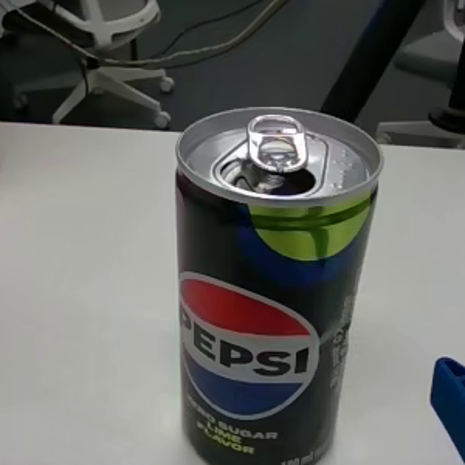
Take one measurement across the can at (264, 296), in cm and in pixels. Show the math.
Real size ≈ 4.7 cm
Edge pixels: (179, 296), (355, 296)
Size in pixels = 355 - 179 = 176 px
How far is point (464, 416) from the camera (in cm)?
12.7
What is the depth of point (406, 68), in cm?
190.7
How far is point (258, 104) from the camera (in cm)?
267.4
